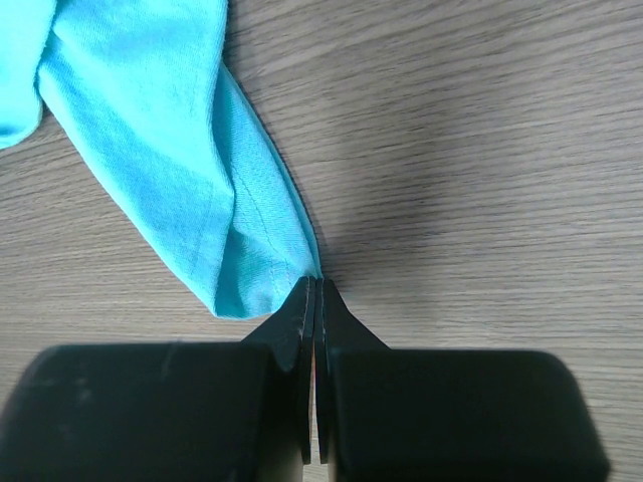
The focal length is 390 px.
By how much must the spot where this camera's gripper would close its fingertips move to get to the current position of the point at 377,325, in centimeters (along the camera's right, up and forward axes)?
(2.4, -1.5, 0.2)

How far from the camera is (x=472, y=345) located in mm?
142

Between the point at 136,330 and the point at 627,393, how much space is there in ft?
0.704

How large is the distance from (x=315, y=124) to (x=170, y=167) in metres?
0.057

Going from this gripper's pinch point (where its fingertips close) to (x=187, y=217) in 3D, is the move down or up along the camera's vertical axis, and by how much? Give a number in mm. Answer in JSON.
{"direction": "up", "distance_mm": 27}

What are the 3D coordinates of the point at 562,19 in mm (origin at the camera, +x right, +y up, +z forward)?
(57, 53, 93)

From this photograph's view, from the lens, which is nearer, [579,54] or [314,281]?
[579,54]

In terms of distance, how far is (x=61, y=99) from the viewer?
14.1cm

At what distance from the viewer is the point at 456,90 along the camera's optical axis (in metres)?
0.107

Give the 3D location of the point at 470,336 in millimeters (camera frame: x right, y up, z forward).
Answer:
(53, -35, 140)

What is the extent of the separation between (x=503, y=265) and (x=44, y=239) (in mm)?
212

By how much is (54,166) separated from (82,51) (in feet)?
0.209

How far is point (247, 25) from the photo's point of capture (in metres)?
0.118

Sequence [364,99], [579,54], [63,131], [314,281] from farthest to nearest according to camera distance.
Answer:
[63,131] → [314,281] → [364,99] → [579,54]

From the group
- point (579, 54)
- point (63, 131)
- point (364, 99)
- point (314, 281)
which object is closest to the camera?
point (579, 54)

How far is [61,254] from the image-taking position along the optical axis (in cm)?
19.9

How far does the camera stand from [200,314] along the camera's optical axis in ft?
0.601

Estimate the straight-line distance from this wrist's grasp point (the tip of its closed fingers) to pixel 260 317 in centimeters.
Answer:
3.6

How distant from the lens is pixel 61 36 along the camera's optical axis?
0.131m

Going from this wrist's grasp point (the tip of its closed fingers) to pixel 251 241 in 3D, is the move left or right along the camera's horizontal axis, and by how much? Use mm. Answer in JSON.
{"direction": "left", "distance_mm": 24}

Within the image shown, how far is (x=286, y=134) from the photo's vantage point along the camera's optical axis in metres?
0.129

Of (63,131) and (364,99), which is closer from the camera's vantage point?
(364,99)

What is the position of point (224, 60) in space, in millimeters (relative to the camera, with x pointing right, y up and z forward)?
(-31, 58, 125)

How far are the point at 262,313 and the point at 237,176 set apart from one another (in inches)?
2.27

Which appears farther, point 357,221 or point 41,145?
point 41,145

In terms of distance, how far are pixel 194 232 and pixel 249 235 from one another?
0.021 meters

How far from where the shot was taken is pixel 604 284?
0.117 metres
